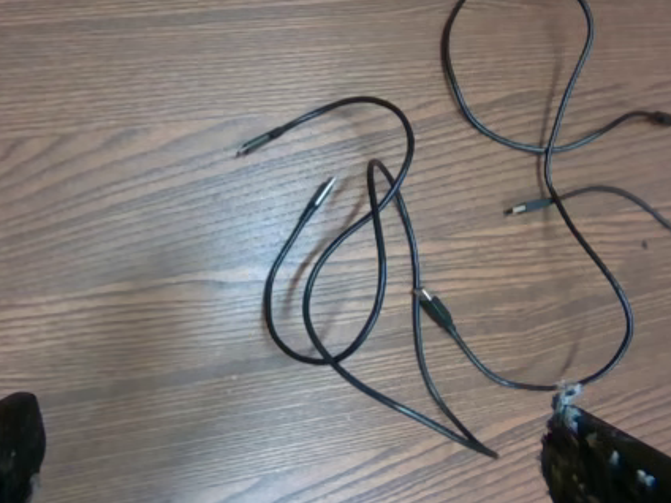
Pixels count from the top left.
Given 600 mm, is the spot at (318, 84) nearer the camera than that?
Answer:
yep
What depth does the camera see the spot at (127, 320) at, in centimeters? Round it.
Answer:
The depth is 38 cm.
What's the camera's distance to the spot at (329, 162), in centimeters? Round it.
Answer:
43 cm from the camera.
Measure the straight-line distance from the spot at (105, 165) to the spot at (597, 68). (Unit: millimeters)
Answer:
About 453 mm.
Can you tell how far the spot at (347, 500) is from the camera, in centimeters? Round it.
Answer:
I'd say 41 cm.
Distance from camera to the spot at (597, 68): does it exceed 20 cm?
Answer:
yep
